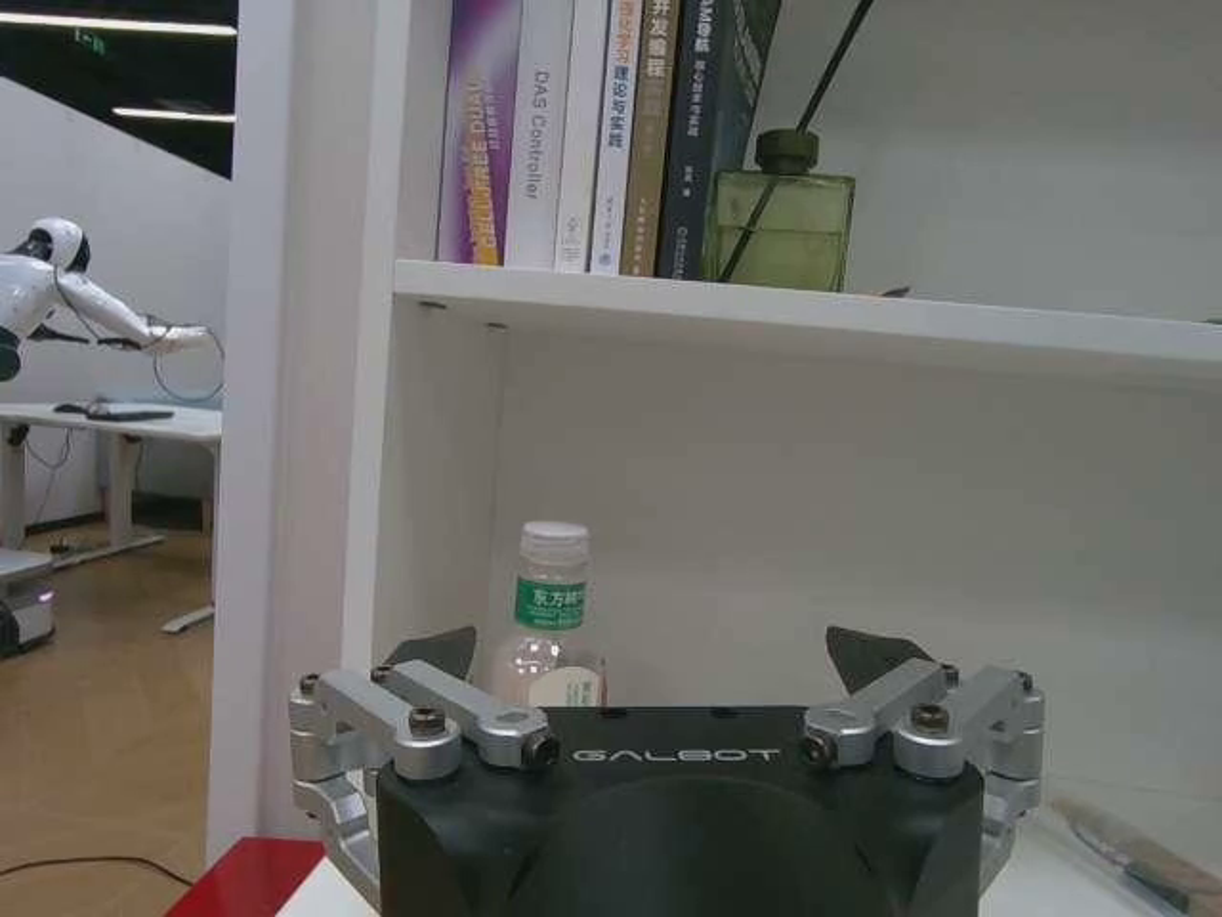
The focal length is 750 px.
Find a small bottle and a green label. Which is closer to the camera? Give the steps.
Small bottle: pixel (799, 239), depth ≈ 48.3 cm
Green label: pixel (548, 606), depth ≈ 42.8 cm
Comparison: 42.8 < 48.3
Closer: green label
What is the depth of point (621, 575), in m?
0.65
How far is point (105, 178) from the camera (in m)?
3.83
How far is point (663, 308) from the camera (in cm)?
38.6
